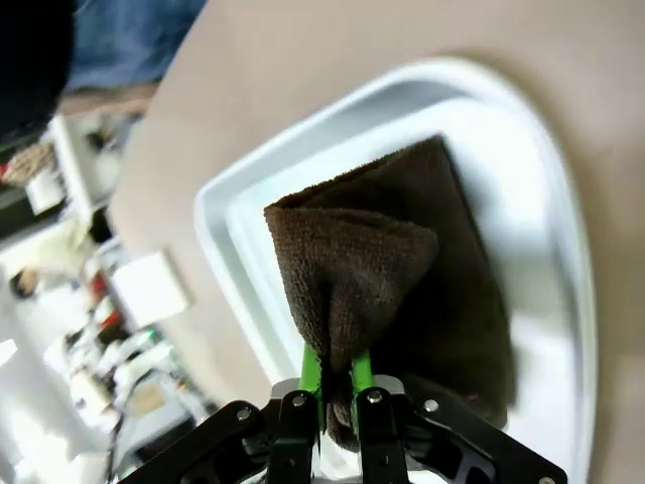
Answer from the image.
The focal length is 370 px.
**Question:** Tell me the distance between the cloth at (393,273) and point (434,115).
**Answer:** The Euclidean distance from the cloth at (393,273) to point (434,115) measures 7.3 cm.

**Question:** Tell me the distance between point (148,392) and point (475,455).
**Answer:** The Euclidean distance from point (148,392) to point (475,455) measures 338.8 cm.

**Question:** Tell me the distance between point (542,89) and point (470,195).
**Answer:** The Euclidean distance from point (542,89) to point (470,195) measures 5.7 cm.

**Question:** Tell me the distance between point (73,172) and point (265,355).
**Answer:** The Euclidean distance from point (73,172) to point (265,355) measures 171.1 cm.

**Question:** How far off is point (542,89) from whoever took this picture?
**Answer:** The range from the camera to point (542,89) is 10.6 cm.

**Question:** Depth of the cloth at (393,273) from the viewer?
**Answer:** Measured from the camera, the cloth at (393,273) is 11.7 cm away.

